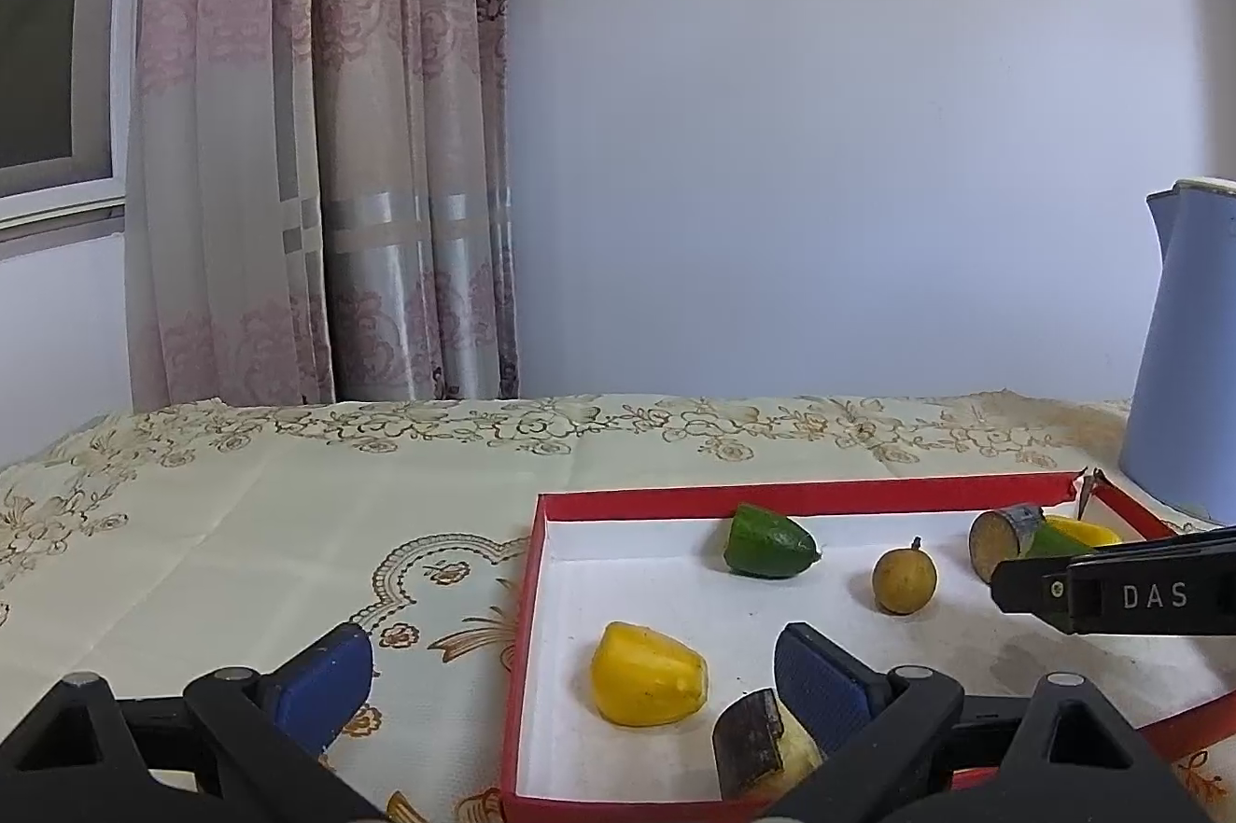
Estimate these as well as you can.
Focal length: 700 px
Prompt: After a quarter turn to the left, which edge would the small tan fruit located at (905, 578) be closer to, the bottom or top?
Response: Top.

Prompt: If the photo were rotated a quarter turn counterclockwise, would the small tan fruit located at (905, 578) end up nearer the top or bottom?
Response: Top.

